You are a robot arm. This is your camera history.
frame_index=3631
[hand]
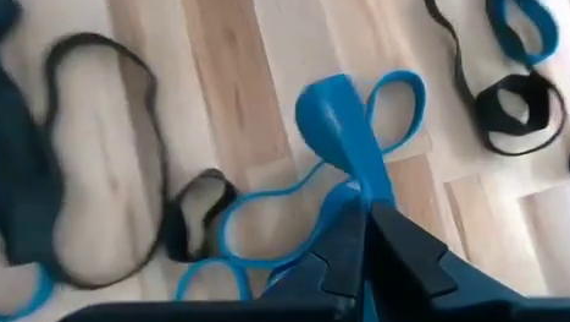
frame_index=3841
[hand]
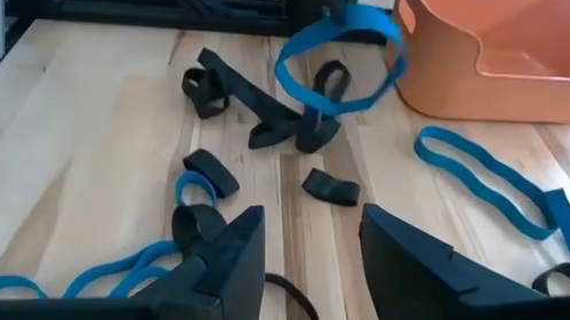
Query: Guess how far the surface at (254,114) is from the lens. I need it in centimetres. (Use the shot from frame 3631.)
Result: 24.6 centimetres
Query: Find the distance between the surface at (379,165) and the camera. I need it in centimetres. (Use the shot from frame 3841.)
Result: 37.6 centimetres
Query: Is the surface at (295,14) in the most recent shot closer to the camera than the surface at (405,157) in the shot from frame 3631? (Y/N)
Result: N
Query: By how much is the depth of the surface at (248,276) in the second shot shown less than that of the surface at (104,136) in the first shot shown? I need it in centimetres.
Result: 16.8 centimetres
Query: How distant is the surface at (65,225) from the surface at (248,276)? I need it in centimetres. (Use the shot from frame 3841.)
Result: 27.5 centimetres
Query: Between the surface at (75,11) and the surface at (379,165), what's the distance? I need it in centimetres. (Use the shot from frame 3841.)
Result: 43.4 centimetres
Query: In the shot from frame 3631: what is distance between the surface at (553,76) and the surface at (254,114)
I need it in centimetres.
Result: 20.6 centimetres
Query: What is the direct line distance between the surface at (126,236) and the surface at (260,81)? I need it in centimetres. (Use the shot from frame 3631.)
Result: 11.9 centimetres
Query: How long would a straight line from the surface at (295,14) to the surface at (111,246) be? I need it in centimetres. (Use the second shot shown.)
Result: 37.0 centimetres
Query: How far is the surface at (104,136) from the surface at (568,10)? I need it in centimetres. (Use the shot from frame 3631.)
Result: 32.2 centimetres
